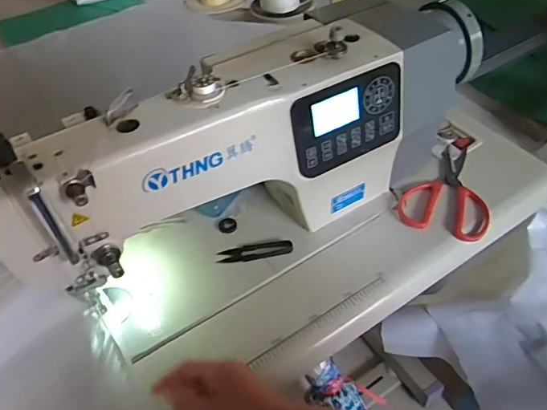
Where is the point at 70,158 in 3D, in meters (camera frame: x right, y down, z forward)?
(-0.180, -0.041, 0.458)

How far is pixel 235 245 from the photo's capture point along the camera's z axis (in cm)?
66.5

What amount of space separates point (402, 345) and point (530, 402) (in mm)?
274

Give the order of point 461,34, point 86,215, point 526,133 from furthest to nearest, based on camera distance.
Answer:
point 526,133 > point 461,34 > point 86,215

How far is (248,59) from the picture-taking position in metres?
0.572

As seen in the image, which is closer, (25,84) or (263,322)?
(263,322)

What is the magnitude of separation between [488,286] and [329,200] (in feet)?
1.357

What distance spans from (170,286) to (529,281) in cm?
59.9

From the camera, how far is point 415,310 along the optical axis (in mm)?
945

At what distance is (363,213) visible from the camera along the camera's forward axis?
67.6cm

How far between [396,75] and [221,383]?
386 mm

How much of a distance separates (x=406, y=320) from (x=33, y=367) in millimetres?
691

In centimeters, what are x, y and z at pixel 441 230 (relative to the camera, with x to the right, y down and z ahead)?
(22.8, 3.5, 64.6)

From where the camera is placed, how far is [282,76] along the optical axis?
0.525m

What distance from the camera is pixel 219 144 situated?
503 millimetres

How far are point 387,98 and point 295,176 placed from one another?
0.468ft

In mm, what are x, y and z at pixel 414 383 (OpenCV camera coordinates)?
(356, 449, 1194)

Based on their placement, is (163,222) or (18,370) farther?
(163,222)

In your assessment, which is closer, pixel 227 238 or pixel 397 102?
pixel 397 102

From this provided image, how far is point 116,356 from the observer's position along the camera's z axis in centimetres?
55.7

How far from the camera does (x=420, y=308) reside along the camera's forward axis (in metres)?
0.939

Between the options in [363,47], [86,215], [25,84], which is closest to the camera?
[86,215]

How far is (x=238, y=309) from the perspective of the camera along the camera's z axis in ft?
1.870
